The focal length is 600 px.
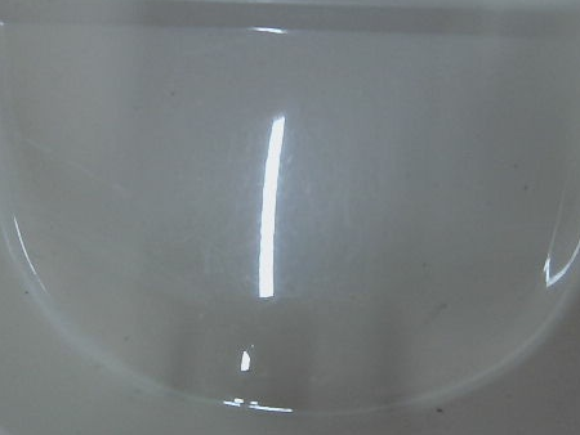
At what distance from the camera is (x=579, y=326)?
20.2 centimetres

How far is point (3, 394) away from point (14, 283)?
0.05 m

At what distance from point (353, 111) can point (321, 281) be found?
0.06m

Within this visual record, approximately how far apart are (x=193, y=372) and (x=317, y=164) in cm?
8.3

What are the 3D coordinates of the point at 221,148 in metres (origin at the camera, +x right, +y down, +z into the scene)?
(-0.024, -0.024, 0.208)

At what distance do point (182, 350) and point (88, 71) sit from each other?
0.331ft

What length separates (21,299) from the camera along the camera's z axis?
0.626 feet

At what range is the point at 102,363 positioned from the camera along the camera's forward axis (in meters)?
0.20

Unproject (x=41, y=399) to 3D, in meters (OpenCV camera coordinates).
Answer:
(-0.068, 0.050, 0.164)

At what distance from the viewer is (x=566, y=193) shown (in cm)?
21.5

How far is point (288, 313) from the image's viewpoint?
21.0cm

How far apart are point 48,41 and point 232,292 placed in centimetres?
10.6

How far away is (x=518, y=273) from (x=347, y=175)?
71mm

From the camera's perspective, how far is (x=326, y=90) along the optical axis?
0.687 feet

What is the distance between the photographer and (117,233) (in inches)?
8.20

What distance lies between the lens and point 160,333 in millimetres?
205

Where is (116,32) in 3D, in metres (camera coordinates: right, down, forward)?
(-0.059, -0.063, 0.205)

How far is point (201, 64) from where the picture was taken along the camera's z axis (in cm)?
20.7
